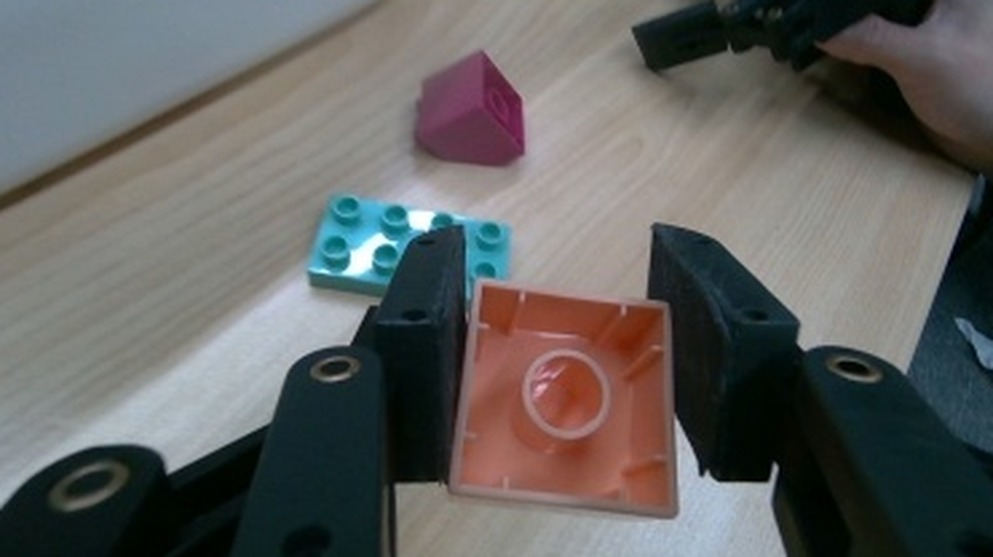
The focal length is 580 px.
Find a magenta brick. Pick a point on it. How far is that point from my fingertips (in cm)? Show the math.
Where the fingertips would meet: pixel (551, 280), depth ≈ 11.4 cm
Magenta brick: pixel (469, 111), depth ≈ 20.7 cm
Ahead = object depth − fingertip depth = 20.7 − 11.4 = 9.3 cm
Right of the fingertips ≈ -2.1 cm
Down from the fingertips ≈ -5.4 cm
Straight-line distance = √(ahead² + right² + down²) = √(9.3² + (-2.1)² + (-5.4)²) = 11.0 cm
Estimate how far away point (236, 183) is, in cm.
20.5
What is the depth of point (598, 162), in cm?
24.4
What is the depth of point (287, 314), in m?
0.183
